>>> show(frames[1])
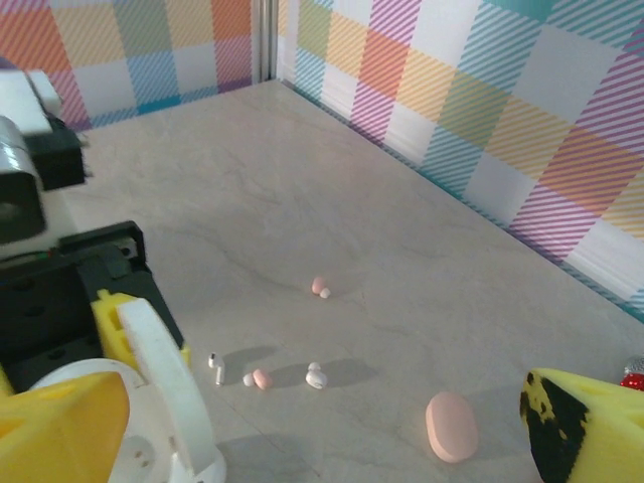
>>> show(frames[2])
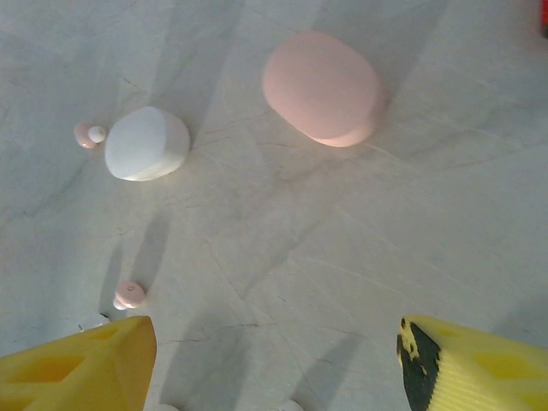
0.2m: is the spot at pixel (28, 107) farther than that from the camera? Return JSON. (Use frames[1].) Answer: {"estimate": false}
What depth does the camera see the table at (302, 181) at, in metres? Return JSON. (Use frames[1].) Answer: {"estimate_m": 0.614}
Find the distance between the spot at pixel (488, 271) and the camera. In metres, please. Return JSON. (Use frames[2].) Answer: {"estimate_m": 0.134}
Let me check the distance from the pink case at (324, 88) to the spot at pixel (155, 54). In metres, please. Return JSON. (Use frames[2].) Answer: {"estimate_m": 0.152}
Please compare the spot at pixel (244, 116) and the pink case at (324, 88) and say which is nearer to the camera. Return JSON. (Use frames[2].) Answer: {"estimate": "pink case at (324, 88)"}
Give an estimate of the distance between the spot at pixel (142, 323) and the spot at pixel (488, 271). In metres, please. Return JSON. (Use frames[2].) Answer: {"estimate_m": 0.130}
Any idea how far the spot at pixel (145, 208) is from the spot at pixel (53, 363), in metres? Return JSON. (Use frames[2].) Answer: {"estimate_m": 0.174}
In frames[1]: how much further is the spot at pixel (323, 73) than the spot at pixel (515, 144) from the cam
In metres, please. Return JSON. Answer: {"estimate_m": 0.221}
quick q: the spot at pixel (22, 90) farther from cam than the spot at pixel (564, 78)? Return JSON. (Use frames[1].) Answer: {"estimate": false}
